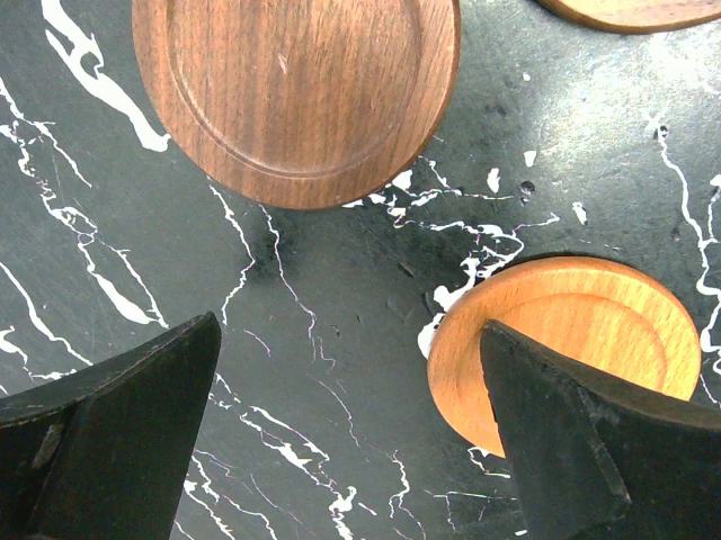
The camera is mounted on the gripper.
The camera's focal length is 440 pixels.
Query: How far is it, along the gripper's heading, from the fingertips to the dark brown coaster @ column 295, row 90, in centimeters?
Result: 3.6 centimeters
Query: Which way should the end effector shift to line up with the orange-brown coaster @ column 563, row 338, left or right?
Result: Right
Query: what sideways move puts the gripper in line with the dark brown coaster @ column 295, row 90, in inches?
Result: Left by 0.6 inches
